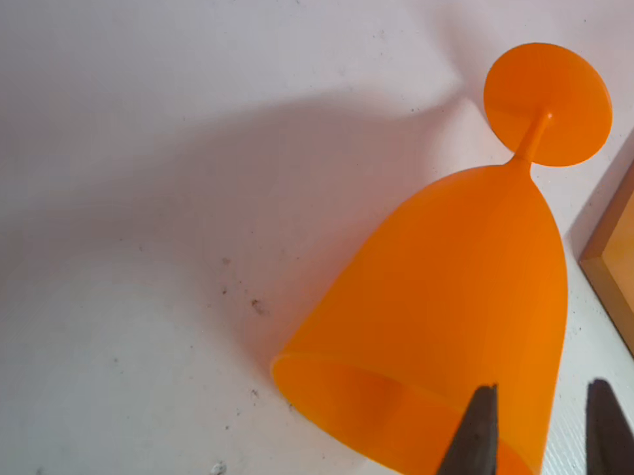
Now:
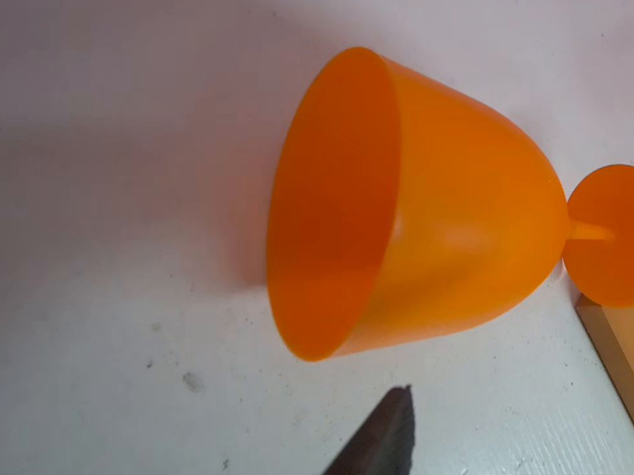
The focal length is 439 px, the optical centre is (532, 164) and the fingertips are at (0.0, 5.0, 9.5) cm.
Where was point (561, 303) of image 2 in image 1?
[565, 257]
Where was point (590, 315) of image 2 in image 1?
[592, 267]
